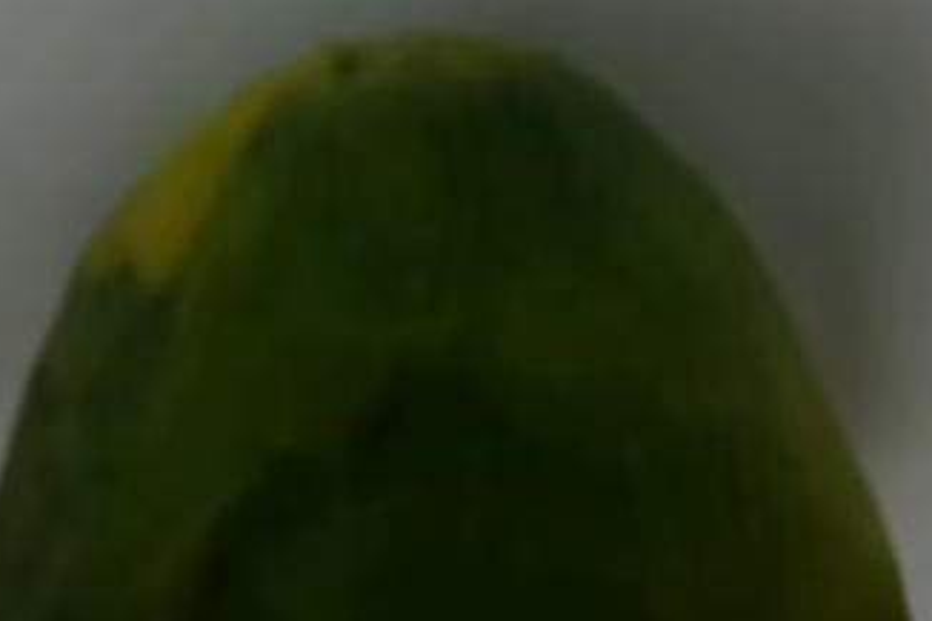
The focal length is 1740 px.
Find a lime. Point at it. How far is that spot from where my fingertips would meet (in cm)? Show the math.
Where the fingertips would meet: at (272, 567), depth ≈ 12.0 cm
Lime: at (430, 442), depth ≈ 10.2 cm
Forward = object depth - fingertip depth = 10.2 - 12.0 = -1.8 cm
Right of the fingertips ≈ 0.9 cm
Down from the fingertips ≈ -1.2 cm
Total distance = sqrt(forward^2 + right^2 + down^2) = sqrt((-1.8)^2 + 0.9^2 + (-1.2)^2) = 2.3 cm
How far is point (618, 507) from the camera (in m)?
0.10
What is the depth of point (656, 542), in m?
0.10
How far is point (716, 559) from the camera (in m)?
0.10
